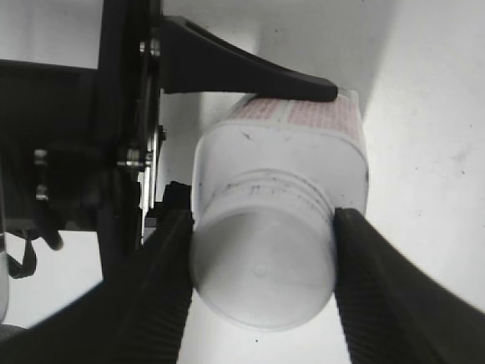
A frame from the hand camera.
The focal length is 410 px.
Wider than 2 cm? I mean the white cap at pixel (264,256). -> Yep.
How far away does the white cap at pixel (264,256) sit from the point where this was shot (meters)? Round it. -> About 0.10 m.
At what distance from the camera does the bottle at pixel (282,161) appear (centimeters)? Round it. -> About 12 cm.
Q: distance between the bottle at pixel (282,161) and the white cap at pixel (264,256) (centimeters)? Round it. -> About 3 cm.
